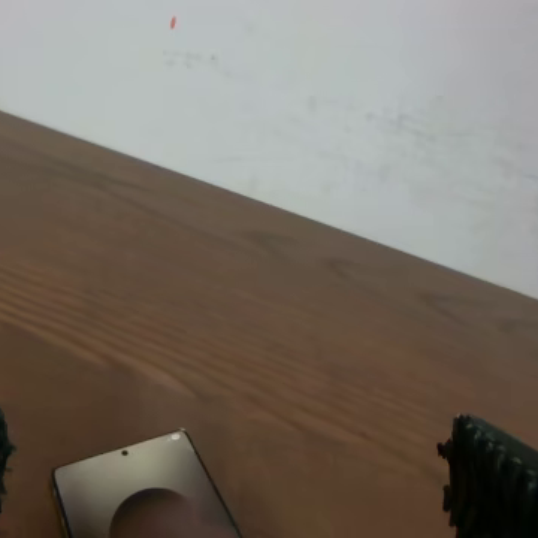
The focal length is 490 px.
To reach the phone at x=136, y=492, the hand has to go left.
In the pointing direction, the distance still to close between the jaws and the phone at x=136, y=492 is 9.7 cm.
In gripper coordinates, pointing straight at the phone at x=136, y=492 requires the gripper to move down.
